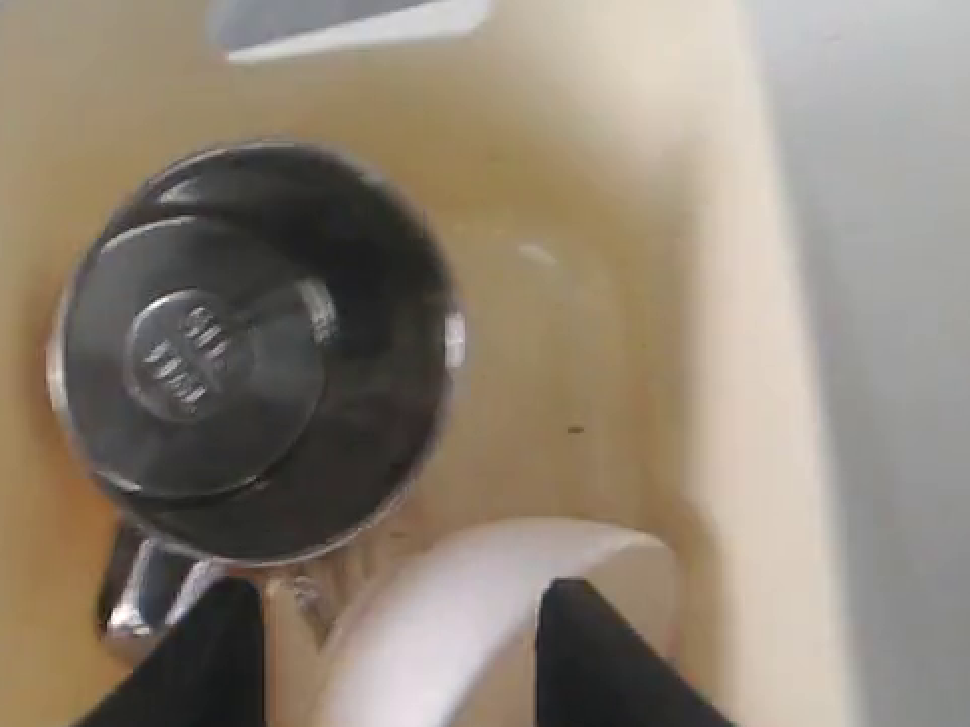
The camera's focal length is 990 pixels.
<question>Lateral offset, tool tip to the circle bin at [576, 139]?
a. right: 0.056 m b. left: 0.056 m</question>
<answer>a</answer>
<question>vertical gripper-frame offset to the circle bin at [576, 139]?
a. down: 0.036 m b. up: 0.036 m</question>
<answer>b</answer>
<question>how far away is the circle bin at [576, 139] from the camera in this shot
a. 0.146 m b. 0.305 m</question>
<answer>b</answer>
